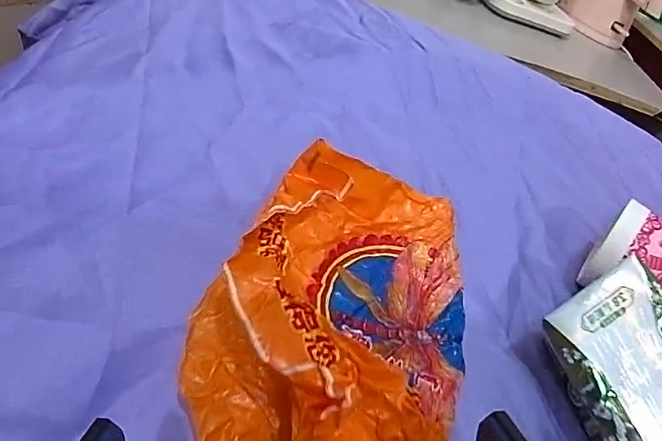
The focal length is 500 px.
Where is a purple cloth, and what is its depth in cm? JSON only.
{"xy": [8, 293], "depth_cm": 15.8}
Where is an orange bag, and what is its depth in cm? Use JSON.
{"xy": [320, 374], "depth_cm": 12.7}
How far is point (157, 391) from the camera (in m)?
0.150
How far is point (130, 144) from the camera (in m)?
0.211
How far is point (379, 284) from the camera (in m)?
0.177
